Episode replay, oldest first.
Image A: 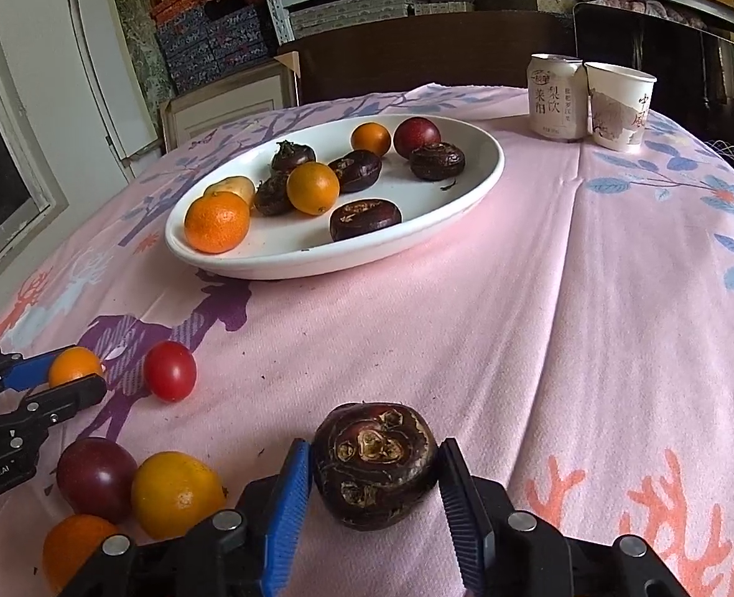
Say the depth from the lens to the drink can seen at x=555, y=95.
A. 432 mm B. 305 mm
B
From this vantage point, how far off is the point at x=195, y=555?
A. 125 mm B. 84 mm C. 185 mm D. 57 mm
D
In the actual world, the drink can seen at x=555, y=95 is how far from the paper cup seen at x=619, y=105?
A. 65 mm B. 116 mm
A
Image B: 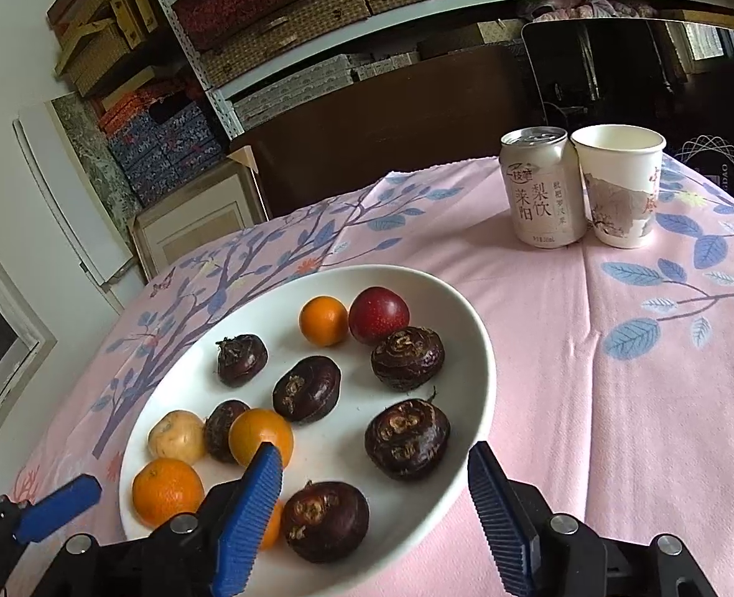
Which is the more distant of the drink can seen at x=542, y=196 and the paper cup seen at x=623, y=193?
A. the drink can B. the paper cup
A
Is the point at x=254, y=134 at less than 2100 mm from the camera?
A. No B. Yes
B
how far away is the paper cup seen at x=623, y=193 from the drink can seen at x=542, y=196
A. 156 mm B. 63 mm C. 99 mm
B
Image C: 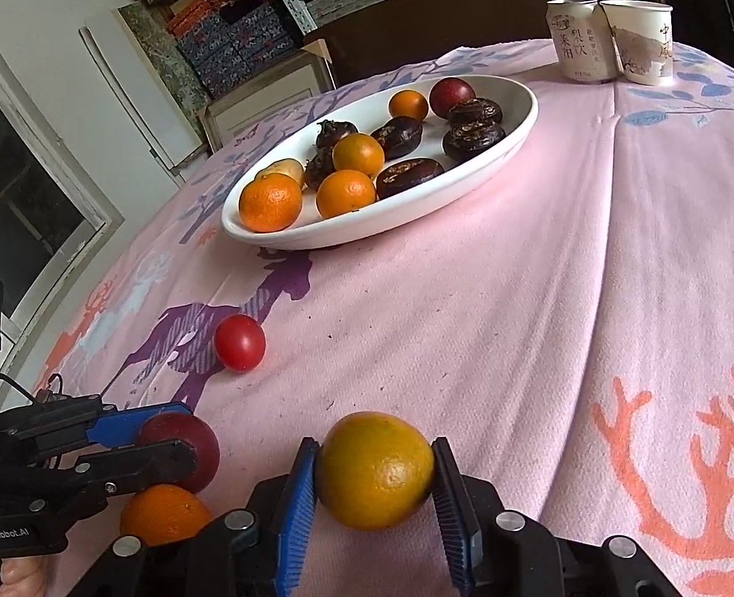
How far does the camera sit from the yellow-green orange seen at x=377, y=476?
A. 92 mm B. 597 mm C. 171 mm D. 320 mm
A
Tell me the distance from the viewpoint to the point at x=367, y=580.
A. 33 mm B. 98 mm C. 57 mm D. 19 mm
B
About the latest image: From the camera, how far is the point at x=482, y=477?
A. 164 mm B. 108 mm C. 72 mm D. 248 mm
B
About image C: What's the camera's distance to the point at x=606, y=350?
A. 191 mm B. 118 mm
B
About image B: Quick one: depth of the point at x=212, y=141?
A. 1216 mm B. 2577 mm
A
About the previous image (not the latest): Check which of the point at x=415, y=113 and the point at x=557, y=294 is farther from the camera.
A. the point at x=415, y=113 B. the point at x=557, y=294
A
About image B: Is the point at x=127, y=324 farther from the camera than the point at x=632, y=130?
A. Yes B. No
A
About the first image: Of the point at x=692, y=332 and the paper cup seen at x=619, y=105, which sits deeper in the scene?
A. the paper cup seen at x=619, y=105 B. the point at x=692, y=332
A
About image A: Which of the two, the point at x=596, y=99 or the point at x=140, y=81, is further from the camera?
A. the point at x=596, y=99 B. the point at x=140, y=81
B
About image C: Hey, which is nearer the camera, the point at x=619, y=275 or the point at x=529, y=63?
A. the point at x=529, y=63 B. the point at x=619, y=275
B
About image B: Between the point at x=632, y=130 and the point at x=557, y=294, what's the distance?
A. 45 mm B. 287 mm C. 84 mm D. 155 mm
D
